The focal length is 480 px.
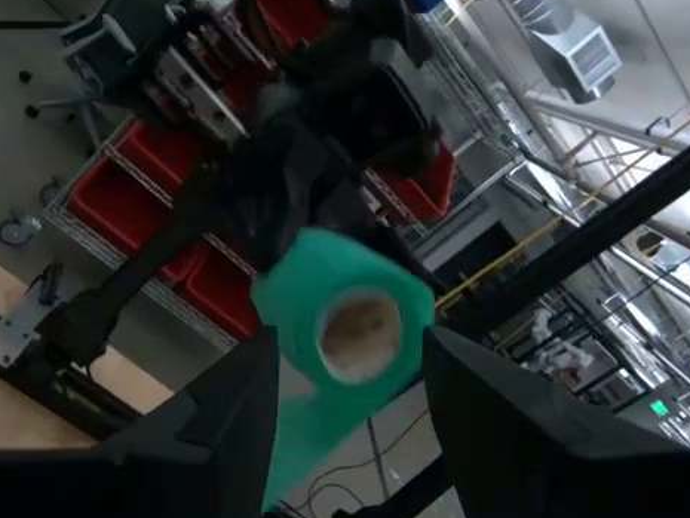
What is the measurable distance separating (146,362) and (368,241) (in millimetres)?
2014

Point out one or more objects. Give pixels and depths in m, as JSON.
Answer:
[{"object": "open core", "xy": [356, 328], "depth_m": 0.172}]

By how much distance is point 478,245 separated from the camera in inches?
198.47

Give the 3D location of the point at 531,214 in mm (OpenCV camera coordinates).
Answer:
(1867, -449, 4990)

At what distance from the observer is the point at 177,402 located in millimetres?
66

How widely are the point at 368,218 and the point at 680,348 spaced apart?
18.398 ft

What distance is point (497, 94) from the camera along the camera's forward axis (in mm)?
4681

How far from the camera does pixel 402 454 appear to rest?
11.926 ft

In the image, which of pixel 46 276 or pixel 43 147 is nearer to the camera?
pixel 46 276

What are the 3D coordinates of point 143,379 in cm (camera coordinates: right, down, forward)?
(-36.2, 21.5, 83.1)

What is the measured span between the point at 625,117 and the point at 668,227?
39.61 inches

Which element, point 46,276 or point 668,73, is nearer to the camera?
point 46,276

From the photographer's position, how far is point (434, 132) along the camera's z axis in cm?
25.9

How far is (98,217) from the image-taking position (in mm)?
1816

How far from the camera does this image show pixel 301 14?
1.844m

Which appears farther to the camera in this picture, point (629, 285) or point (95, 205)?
point (629, 285)

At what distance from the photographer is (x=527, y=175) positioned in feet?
16.410

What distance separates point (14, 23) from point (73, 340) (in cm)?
372.6
